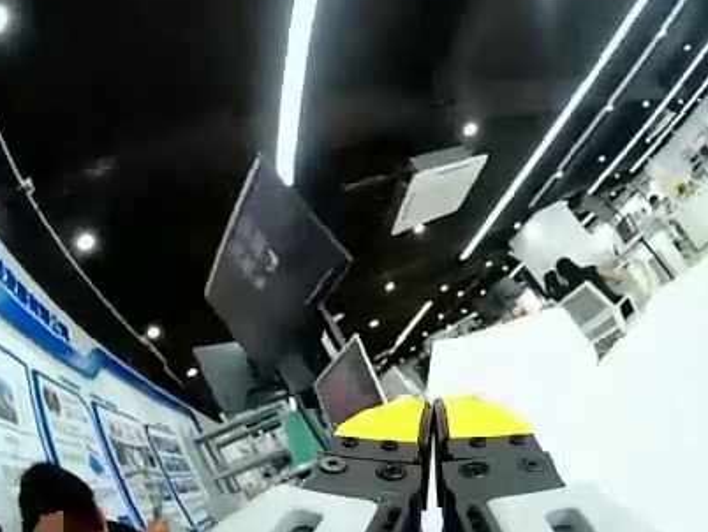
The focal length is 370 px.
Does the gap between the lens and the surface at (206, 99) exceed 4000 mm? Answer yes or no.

No

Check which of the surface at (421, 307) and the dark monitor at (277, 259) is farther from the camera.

The surface at (421, 307)

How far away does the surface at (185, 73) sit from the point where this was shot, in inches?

Roughly 72.8 in

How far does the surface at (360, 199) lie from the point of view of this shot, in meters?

Roughly 3.634 m

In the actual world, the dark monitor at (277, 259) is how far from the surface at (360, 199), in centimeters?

Roughly 279.8 cm

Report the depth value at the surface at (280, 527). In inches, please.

Roughly 2.2 in

